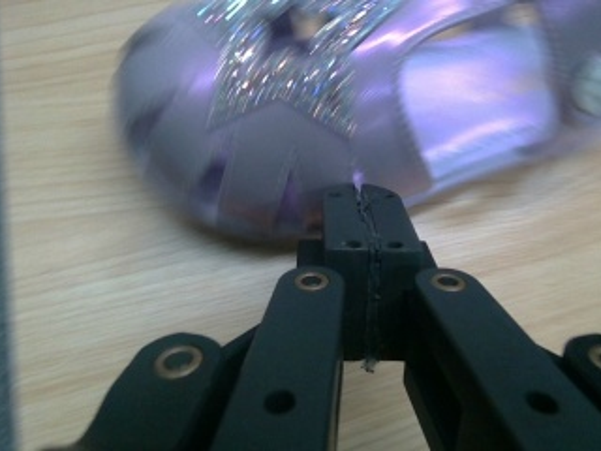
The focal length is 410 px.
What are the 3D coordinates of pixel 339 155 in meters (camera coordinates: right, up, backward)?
(0.011, 0.019, -0.110)

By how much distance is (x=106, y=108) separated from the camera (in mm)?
137

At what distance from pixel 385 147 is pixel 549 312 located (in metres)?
0.079

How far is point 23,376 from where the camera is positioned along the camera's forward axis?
0.110m

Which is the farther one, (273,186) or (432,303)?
(273,186)

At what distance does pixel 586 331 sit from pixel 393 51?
0.110 metres

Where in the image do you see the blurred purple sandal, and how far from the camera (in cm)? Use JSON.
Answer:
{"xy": [327, 104], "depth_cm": 11.0}

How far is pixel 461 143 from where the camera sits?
0.123 m

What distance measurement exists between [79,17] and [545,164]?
0.177 meters

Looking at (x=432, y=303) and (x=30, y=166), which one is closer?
(x=432, y=303)

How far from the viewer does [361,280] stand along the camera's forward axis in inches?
3.26

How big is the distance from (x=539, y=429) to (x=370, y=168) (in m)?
0.074

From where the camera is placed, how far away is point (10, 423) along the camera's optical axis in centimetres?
10.7

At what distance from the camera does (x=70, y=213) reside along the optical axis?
4.91 inches

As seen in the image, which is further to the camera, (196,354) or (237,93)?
(237,93)

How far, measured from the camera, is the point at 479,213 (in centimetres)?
13.8

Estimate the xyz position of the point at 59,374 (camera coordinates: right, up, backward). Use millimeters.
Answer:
(-63, -39, -111)

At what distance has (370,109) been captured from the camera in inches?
4.47
